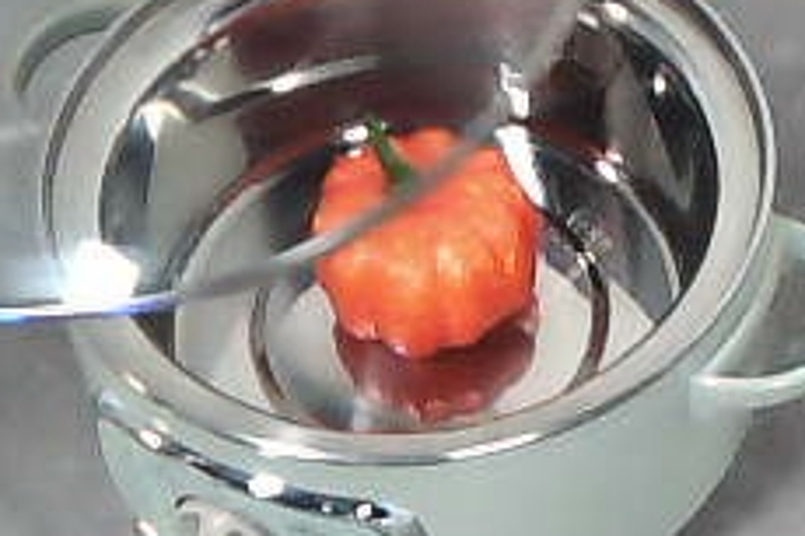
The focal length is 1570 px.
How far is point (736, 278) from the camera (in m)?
0.482
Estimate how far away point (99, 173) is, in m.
0.527
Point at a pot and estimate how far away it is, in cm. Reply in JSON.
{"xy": [341, 481], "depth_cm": 45.6}
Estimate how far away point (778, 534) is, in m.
0.586
